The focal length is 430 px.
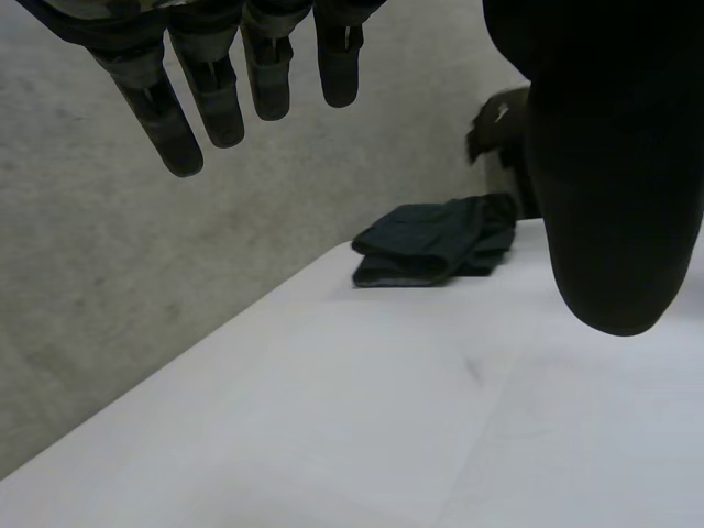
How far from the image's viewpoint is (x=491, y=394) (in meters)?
0.382

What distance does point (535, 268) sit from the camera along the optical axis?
1.878 ft

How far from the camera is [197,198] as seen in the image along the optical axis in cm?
75.8

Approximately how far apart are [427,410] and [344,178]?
0.754 m

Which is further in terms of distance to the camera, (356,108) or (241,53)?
(356,108)

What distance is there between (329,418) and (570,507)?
0.226 metres

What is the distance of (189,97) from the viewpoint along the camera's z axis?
746 millimetres

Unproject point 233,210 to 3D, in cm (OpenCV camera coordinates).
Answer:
(-22.5, -10.8, 81.4)

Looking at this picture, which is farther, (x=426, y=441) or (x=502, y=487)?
(x=426, y=441)

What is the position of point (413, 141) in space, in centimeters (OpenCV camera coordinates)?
(18.0, -37.9, 129.3)

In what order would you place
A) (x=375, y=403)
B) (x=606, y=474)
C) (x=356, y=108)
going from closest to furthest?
(x=606, y=474) < (x=375, y=403) < (x=356, y=108)

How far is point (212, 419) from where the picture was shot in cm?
49.3

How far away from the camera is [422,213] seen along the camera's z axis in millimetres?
761

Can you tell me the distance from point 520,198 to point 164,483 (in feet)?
6.278

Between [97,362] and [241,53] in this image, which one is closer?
[97,362]

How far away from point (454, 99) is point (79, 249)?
1.290 m

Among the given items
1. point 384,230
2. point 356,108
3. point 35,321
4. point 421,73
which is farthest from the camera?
point 421,73

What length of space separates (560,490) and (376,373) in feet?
0.733

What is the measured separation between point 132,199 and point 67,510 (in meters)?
0.432

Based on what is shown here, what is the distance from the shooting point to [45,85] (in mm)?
590

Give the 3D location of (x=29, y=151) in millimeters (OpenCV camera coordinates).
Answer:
(-434, -156, 574)

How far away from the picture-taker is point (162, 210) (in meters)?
0.709

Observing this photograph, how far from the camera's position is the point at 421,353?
47.8 centimetres
